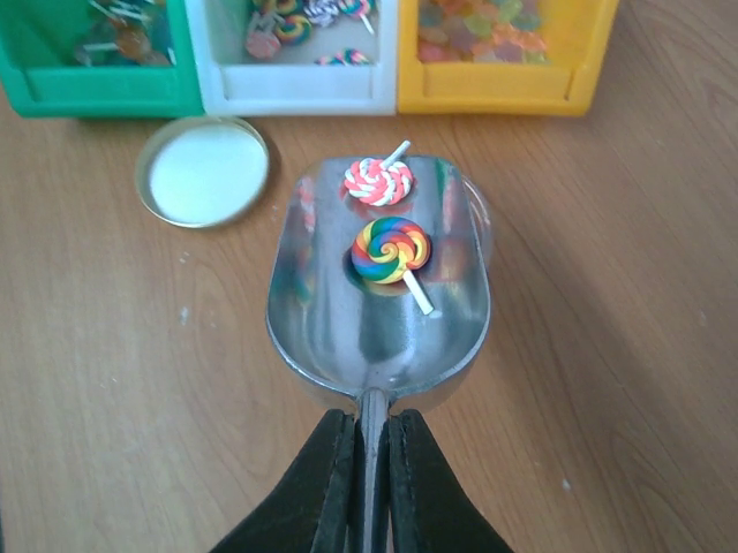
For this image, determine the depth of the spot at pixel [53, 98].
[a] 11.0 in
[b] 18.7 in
a

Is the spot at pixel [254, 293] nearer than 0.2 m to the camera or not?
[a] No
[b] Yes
a

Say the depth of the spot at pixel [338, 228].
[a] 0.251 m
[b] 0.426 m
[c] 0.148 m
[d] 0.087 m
c

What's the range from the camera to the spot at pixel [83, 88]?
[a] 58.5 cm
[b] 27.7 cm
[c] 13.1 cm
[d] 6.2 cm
b

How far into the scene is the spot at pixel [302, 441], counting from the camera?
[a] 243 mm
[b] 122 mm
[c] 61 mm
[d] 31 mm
a

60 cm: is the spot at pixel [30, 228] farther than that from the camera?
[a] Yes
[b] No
b

